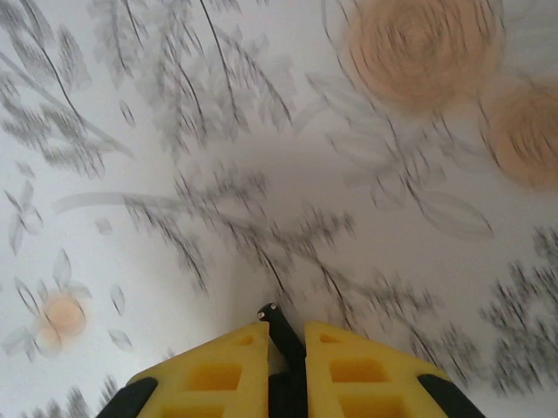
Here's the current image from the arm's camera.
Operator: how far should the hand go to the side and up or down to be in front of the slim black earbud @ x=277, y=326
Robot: left: 0.2cm and up: 0.2cm
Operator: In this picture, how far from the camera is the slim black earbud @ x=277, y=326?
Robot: 9.5cm
